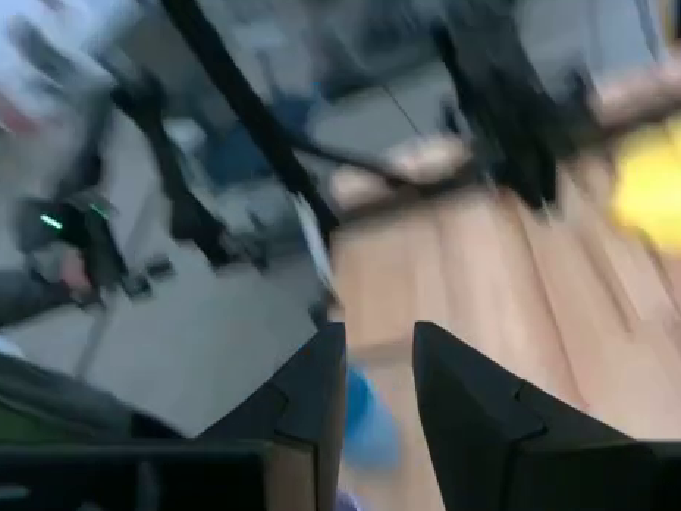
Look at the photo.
camera distance: point (322, 339) less than point (283, 220)? Reply YES or NO.
YES
Point (596, 182) is it farther from camera than point (645, 414)? Reply YES or NO.
YES
Quick check: how far is point (402, 345) from point (596, 182)? I need it in inches. Tell me briefly.
15.7 inches
Please report how much more distance separates the camera from point (402, 345) than from point (667, 304). I need it in inches. Tell me briefly.
About 4.9 inches.
depth from camera for point (201, 354)
I need it in inches. Answer in a sentence.
Point (201, 354) sits about 78.3 inches away.
How much is the distance from point (645, 414) to point (667, 304)? I need it in inches. Answer in a sentence.
That's roughly 5.8 inches.
